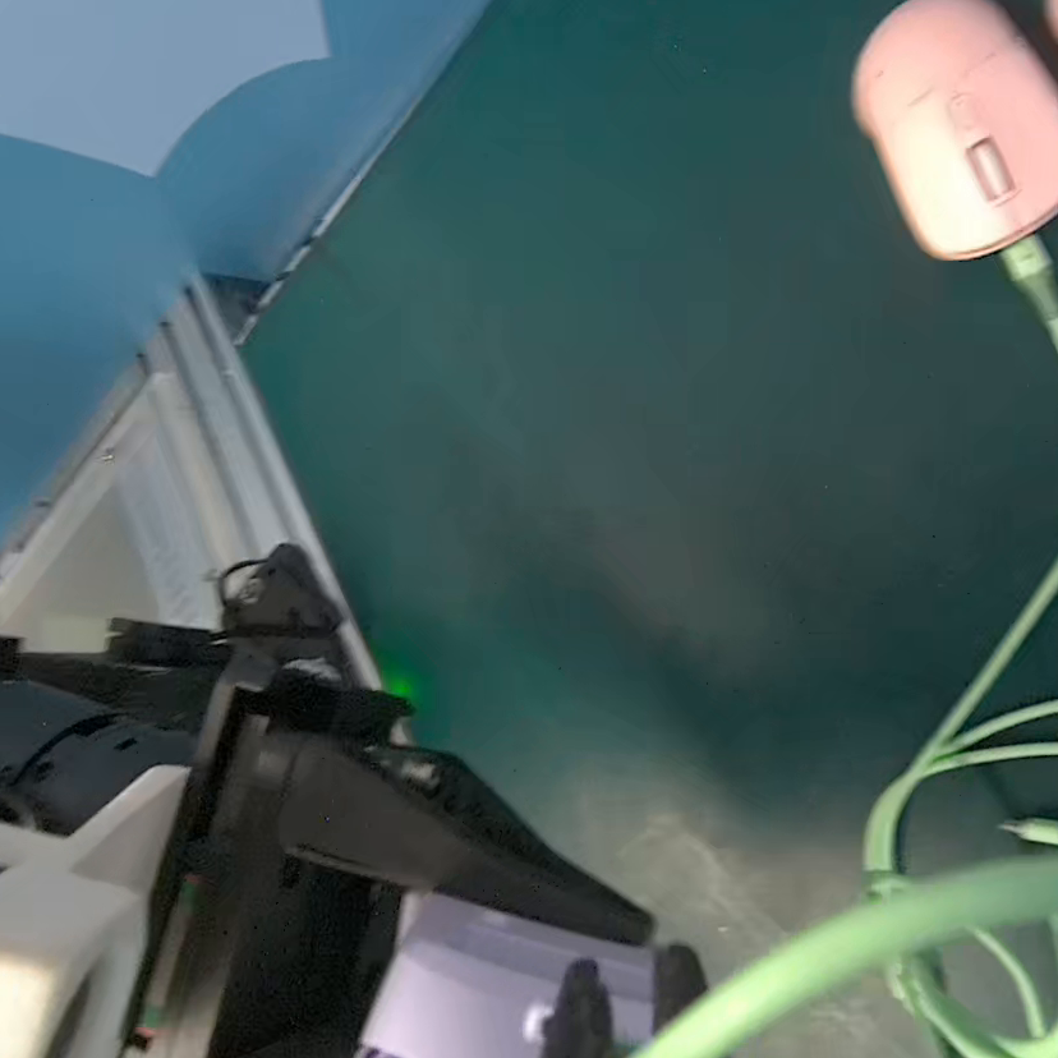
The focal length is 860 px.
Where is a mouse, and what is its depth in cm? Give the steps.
Location: (958, 106)
Edges: (906, 1), (1024, 236)
Span in pixels = √((1024 − 906)² + (236 − 1)²) = 263 px
True span ≈ 9.4 cm
Depth = focal length × true span ÷ span in pixels = 860 × 9.4 ÷ 263 = 30.7 cm
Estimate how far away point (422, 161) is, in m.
0.497
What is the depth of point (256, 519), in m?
0.509
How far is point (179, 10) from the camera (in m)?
0.471
